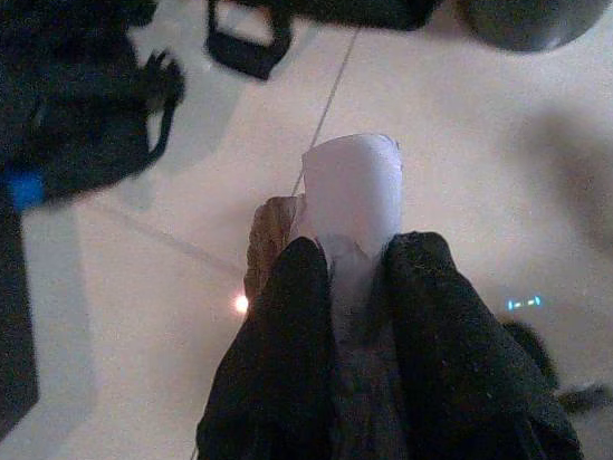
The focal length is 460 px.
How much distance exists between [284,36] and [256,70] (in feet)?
0.206

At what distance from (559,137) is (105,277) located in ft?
2.246

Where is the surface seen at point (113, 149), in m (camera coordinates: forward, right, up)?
(0.623, -0.263, 0.111)

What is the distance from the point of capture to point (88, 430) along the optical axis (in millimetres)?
713

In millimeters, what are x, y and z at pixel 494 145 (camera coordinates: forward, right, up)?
(576, 244, 109)

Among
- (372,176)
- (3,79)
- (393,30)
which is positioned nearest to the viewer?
(372,176)

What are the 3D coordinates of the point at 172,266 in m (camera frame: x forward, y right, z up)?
(0.677, -0.197, -0.053)

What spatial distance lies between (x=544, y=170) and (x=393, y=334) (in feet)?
1.875

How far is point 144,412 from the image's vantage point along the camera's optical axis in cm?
67.6

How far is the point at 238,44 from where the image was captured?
0.655 meters

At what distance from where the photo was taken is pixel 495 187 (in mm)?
573

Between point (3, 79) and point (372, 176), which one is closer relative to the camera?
point (372, 176)

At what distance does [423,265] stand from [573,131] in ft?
1.914

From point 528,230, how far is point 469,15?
11.49 inches

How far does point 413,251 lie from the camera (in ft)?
0.277

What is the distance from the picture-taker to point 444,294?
0.226ft

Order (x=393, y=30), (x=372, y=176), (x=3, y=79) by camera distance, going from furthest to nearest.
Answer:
(x=393, y=30) → (x=3, y=79) → (x=372, y=176)

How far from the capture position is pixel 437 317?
66 mm

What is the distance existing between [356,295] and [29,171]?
0.595m

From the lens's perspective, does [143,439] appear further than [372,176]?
Yes

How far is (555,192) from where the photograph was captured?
55.2 centimetres

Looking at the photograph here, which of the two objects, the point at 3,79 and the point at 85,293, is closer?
the point at 3,79

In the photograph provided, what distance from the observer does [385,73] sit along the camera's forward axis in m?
0.615
